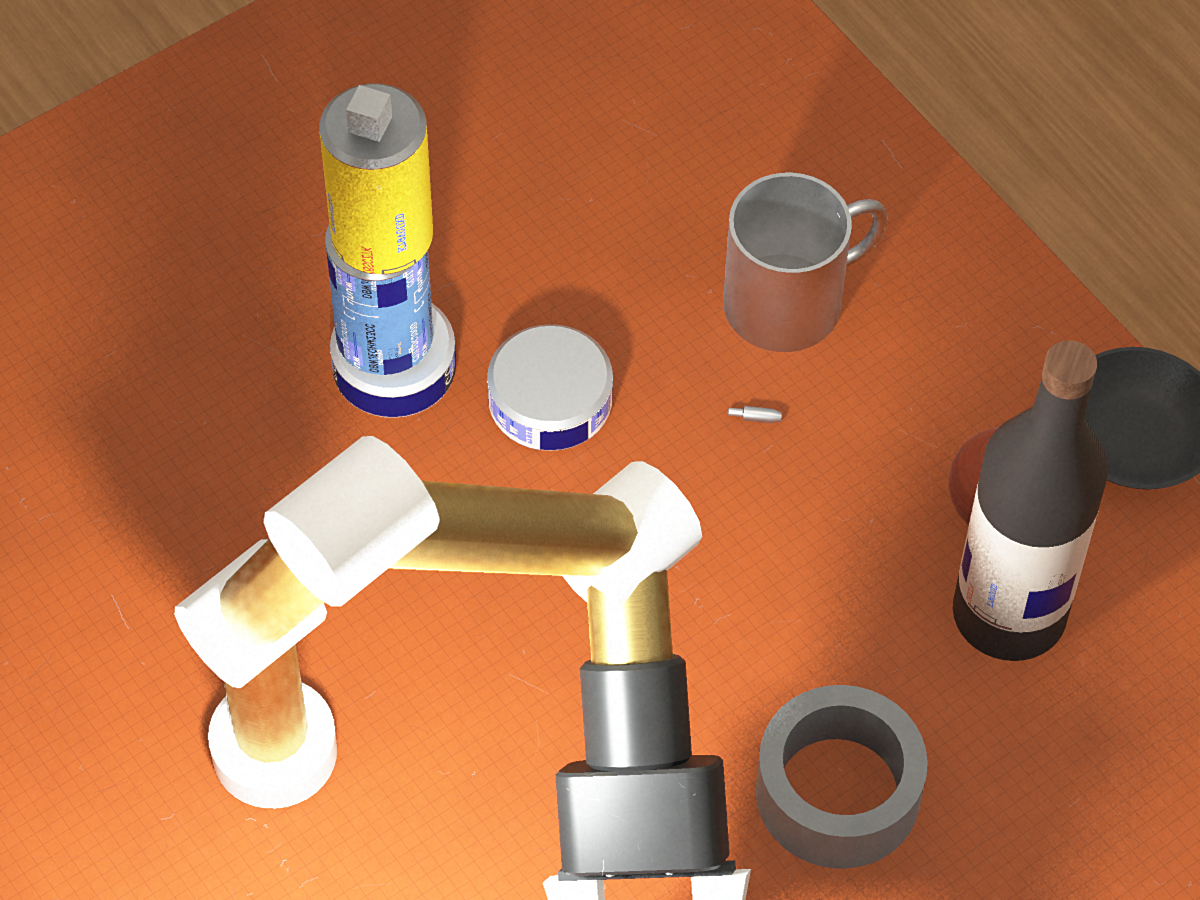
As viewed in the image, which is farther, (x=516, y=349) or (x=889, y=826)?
(x=516, y=349)

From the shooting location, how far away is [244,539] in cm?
214.5

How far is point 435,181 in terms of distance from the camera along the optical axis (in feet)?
7.54

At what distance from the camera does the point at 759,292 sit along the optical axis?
217.3 cm

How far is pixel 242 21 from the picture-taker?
2.37m

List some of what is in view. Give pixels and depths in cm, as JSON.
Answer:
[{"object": "block", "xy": [369, 113], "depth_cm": 195.3}]

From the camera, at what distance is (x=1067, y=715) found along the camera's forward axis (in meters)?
2.08

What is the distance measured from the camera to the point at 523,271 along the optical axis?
88.96 inches

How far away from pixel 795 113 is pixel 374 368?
39.0 centimetres

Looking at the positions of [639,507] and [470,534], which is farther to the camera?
[639,507]

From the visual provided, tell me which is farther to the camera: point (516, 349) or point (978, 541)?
point (516, 349)

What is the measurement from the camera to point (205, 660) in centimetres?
191.2

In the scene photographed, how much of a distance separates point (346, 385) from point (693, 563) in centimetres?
26.6

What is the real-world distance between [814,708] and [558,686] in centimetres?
17.4

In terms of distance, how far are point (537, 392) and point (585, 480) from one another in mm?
68

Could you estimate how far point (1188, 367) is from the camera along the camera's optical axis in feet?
7.19

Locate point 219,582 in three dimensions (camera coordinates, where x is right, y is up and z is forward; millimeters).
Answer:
(-223, -78, 1883)

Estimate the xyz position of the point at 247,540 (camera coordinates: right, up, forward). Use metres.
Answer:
(-0.235, -0.060, 2.144)
